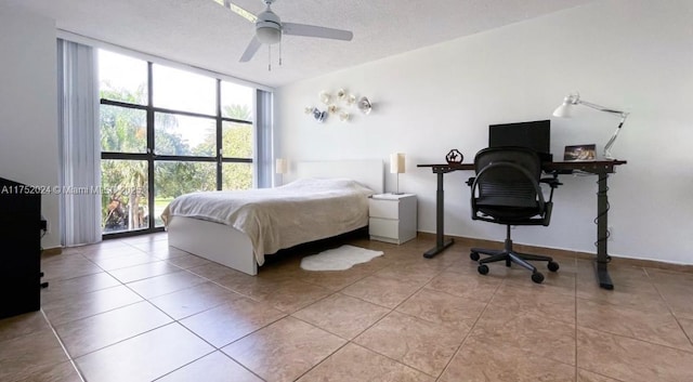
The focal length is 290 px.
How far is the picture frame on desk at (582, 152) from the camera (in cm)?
278.7
